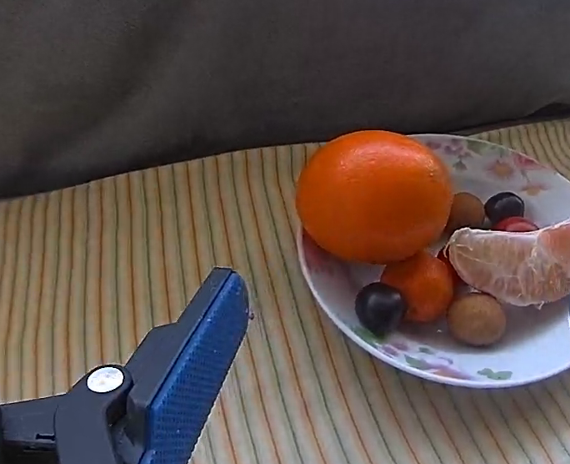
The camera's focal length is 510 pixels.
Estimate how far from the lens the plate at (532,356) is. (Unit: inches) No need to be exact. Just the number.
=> 9
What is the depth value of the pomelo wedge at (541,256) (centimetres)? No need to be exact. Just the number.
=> 23
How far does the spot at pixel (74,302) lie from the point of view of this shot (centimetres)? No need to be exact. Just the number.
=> 26
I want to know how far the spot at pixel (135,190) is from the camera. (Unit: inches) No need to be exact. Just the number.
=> 12
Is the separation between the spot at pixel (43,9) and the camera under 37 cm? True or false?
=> True.
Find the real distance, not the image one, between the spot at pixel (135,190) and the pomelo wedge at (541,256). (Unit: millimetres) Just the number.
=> 235
